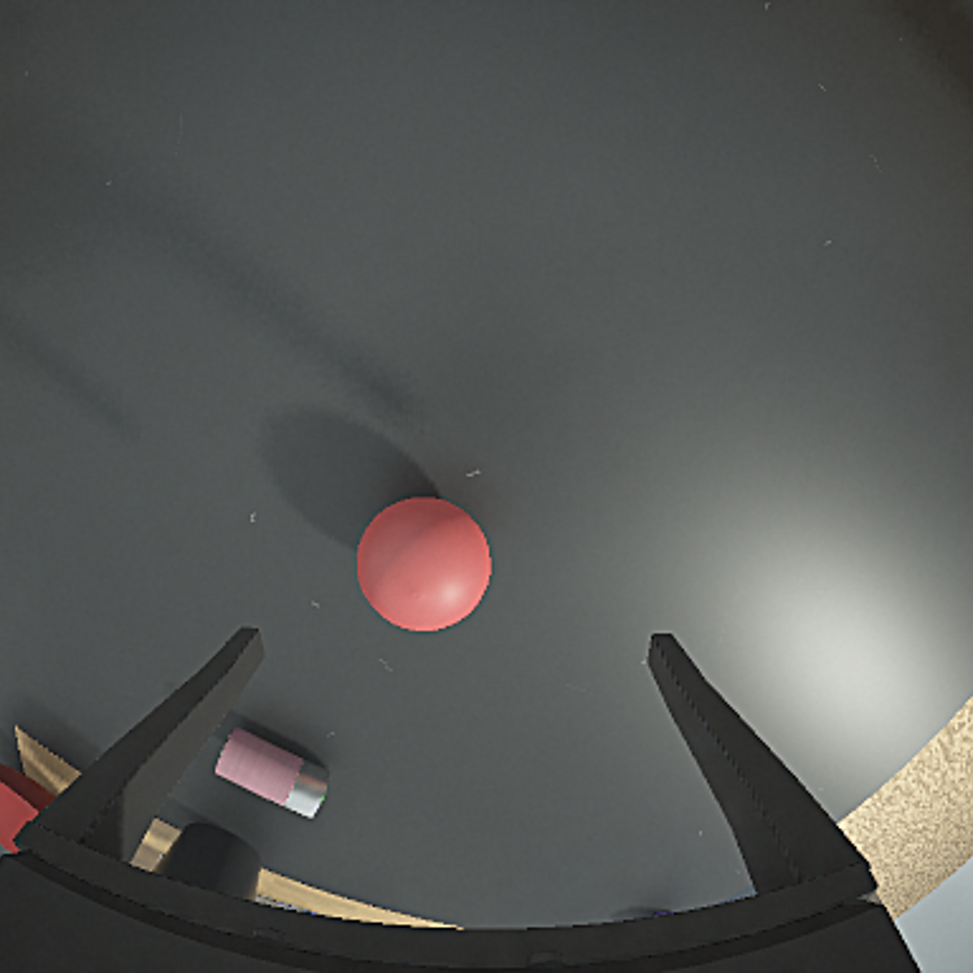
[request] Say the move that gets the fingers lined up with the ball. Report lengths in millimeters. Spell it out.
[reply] left eight millimetres / up eighteen millimetres
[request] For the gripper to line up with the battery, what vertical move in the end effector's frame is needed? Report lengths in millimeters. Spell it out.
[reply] down ninety-nine millimetres
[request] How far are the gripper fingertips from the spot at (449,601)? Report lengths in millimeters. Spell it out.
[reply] twenty millimetres
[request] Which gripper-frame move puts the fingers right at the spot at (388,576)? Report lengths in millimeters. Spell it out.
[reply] left nineteen millimetres / up thirteen millimetres / forward eighteen millimetres
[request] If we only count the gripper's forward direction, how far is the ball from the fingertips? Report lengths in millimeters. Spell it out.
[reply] nineteen millimetres
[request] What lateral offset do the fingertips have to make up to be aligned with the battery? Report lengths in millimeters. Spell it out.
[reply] left eighty-six millimetres
